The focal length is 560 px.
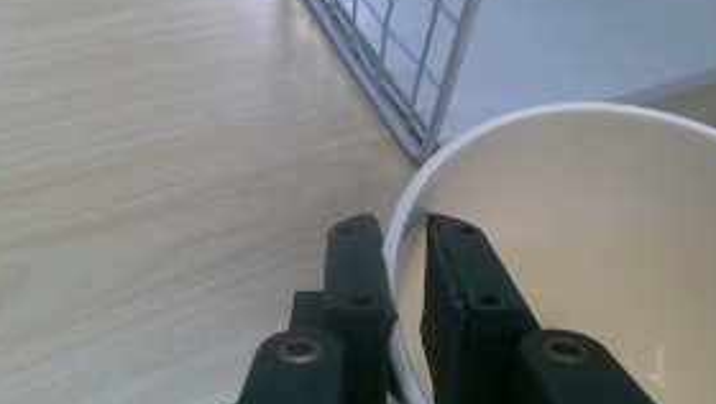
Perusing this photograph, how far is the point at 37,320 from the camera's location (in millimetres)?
169

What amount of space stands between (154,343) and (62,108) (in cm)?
11.2

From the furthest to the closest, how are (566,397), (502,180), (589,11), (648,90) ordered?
(589,11)
(648,90)
(502,180)
(566,397)

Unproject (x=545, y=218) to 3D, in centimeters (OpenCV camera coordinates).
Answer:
(5.8, 0.5, 17.4)

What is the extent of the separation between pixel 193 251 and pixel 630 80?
19.9cm

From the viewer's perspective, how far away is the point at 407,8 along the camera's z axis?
10.24 inches

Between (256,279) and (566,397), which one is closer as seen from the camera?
(566,397)

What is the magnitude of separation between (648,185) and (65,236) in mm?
187

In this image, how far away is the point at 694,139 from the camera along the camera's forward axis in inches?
5.69

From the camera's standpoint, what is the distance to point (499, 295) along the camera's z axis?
3.17 inches

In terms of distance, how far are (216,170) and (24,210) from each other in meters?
0.07

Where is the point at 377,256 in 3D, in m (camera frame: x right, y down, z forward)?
(0.003, 0.010, 0.095)

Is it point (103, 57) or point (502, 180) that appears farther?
point (103, 57)

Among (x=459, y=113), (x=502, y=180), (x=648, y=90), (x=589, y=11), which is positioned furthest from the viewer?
(x=589, y=11)

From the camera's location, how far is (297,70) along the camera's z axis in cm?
25.0

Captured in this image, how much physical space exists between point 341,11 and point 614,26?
13.1cm

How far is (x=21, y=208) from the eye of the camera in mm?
192

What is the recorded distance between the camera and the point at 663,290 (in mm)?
172

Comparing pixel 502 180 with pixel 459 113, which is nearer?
pixel 502 180

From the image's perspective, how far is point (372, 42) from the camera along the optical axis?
0.24 metres

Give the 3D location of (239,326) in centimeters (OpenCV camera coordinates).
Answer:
(-3.8, 4.0, 17.5)

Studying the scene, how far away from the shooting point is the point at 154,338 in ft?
0.56

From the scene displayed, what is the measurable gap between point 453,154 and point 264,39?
156 millimetres
